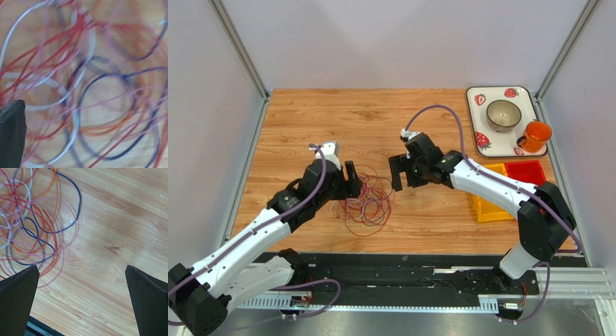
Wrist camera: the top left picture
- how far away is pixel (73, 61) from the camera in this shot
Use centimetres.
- 30.2 centimetres
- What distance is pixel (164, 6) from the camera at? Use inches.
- 12.7 inches
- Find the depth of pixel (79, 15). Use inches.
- 11.9 inches
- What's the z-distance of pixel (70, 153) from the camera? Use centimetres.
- 30.4 centimetres
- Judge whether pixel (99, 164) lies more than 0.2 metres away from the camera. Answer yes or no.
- yes
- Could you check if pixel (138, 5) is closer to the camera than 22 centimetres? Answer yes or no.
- no
